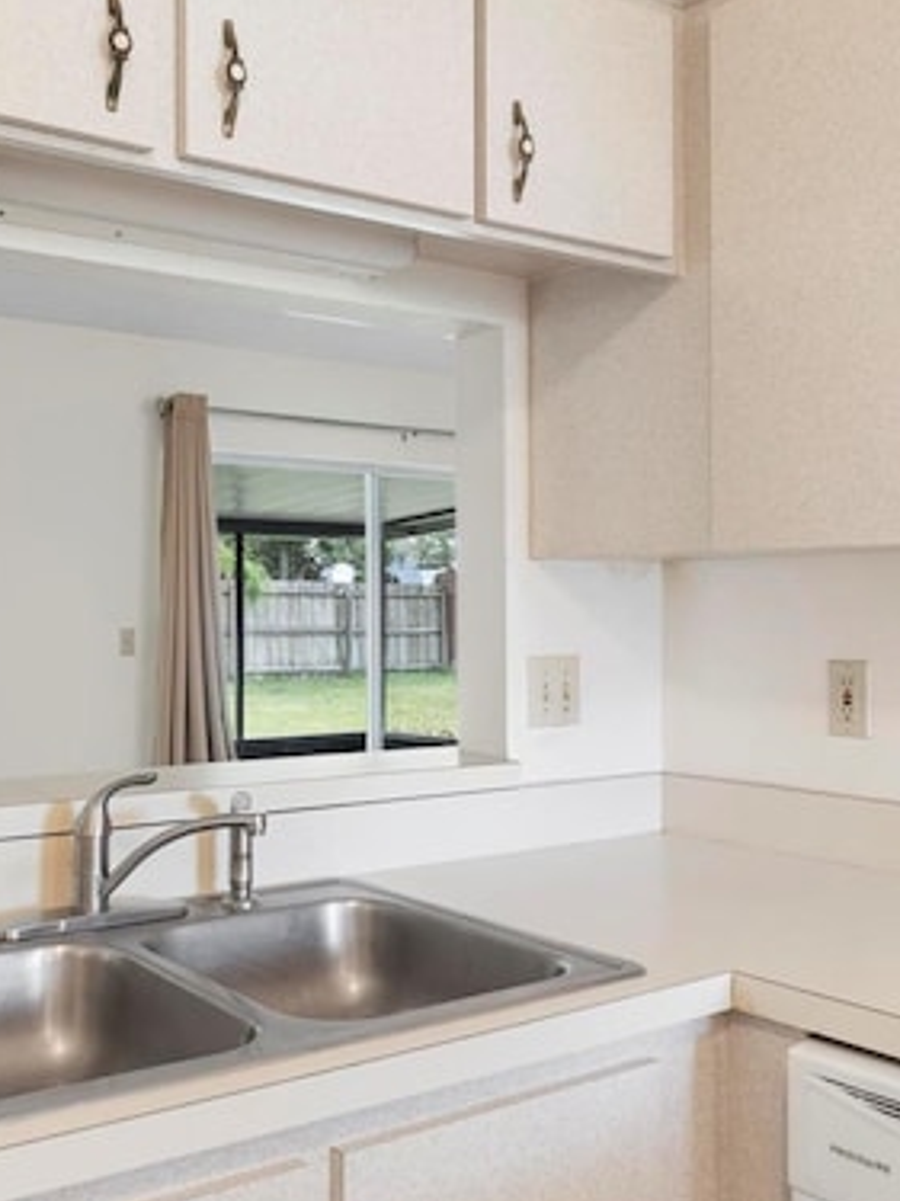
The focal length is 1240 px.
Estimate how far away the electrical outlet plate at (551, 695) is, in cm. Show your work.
Edges: (554, 655), (554, 728)
Real size ~ 12.1 cm
Size in pixels = 728 - 655 = 73 px
Depth = focal length * real size / size in pixels = 1240 * 12.1 / 73 = 205.5 cm
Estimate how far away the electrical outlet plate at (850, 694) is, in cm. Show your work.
Edges: (848, 659), (848, 738)
Real size ~ 12.1 cm
Size in pixels = 738 - 659 = 79 px
Depth = focal length * real size / size in pixels = 1240 * 12.1 / 79 = 189.9 cm
